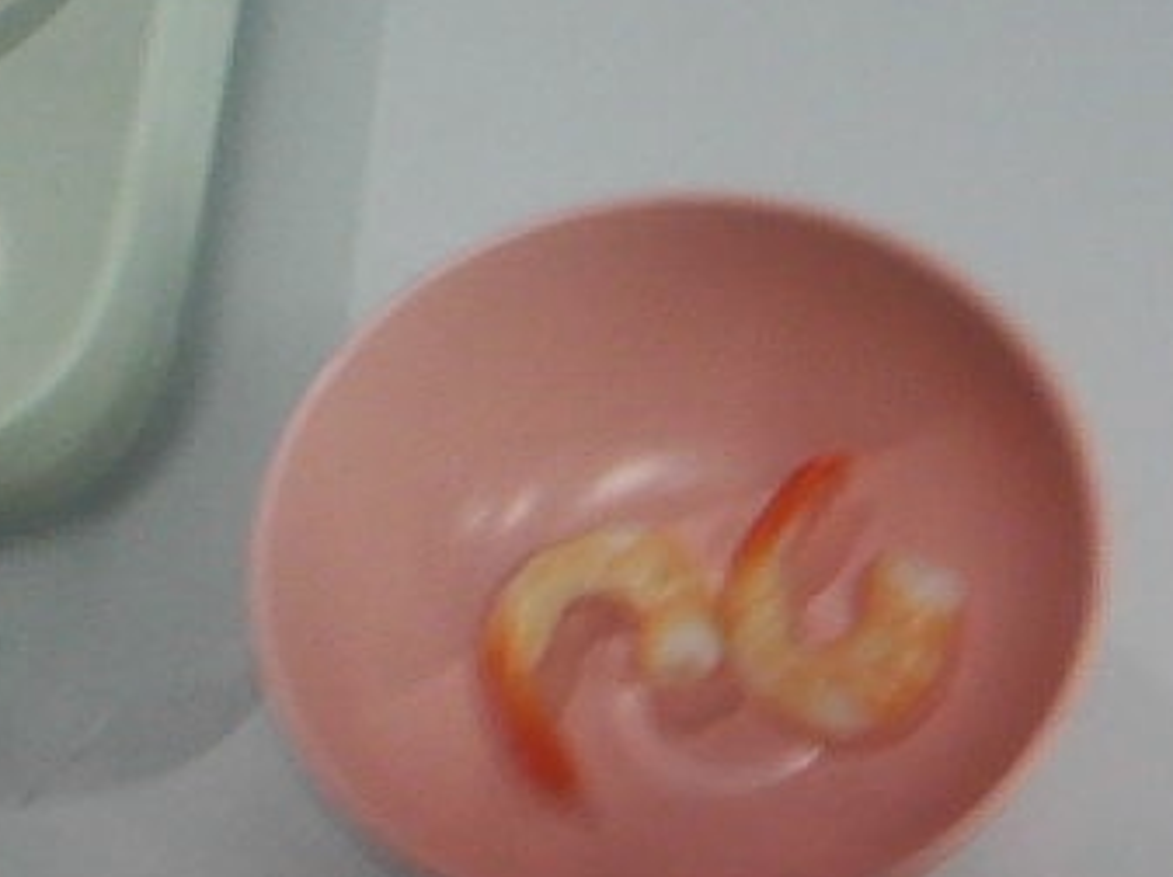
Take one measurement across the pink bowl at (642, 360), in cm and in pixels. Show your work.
Physical size ~ 13.2 cm
Edges: (252, 570), (1101, 570)
Apparent size = 1101 - 252 = 849 px
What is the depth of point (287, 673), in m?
0.266
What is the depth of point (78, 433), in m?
0.308
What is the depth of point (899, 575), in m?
0.303
